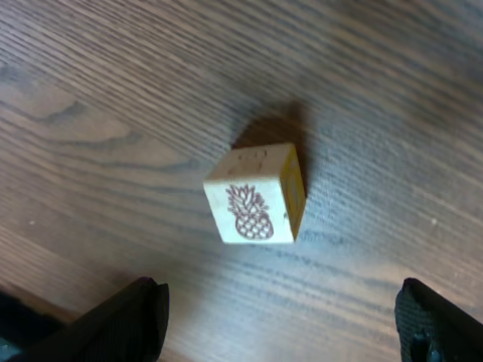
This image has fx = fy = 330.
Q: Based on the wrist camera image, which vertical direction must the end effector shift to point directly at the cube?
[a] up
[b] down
[a] up

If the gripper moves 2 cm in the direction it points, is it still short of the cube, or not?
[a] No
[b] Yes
[b] Yes

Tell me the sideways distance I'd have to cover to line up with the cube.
0.5 cm to the left.

